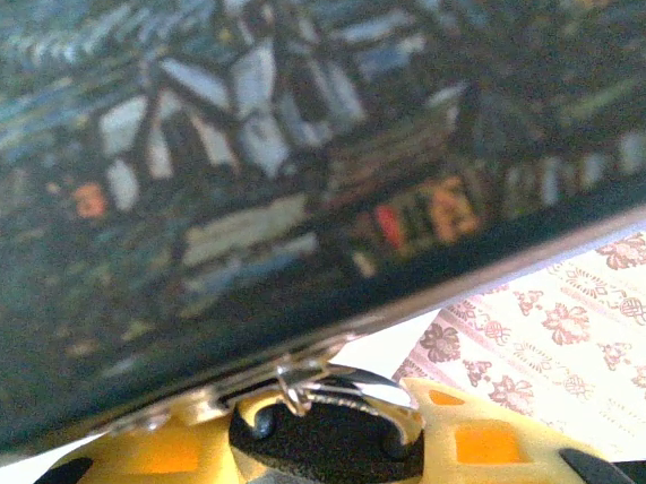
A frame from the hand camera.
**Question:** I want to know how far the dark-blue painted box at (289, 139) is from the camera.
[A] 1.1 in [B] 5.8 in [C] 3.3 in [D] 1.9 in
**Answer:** D

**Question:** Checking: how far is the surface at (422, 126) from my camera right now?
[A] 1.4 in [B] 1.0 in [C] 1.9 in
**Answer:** C

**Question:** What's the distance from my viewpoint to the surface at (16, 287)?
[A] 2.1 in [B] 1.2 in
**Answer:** A

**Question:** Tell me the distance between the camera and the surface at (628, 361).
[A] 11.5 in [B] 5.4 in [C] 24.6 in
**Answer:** C

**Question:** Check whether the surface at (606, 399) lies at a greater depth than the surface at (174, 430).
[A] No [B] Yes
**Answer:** B

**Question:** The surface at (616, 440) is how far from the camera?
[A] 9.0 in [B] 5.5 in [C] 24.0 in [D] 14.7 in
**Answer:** C

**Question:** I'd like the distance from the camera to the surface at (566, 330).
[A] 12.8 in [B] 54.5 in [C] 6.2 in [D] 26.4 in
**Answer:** D

